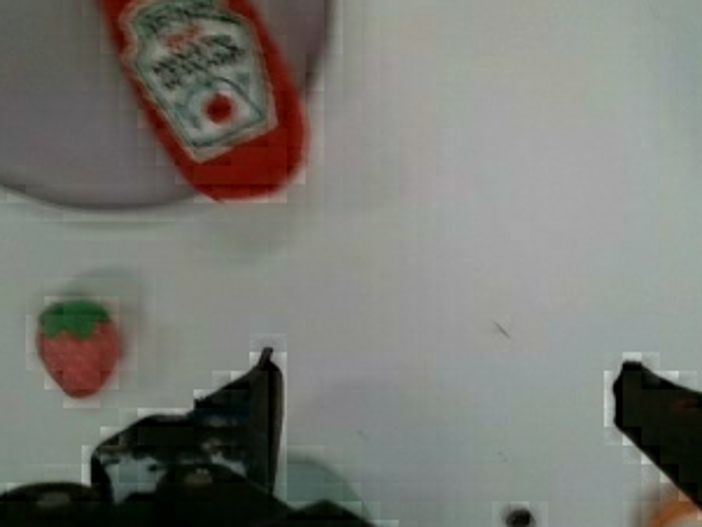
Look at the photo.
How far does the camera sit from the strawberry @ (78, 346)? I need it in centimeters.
36.5 centimeters
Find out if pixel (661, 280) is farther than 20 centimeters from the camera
Yes
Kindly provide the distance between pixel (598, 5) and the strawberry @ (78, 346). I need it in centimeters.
33.7 centimeters
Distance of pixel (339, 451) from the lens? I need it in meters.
0.375 meters
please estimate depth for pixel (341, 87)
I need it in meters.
0.403 meters
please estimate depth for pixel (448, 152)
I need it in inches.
15.7 inches
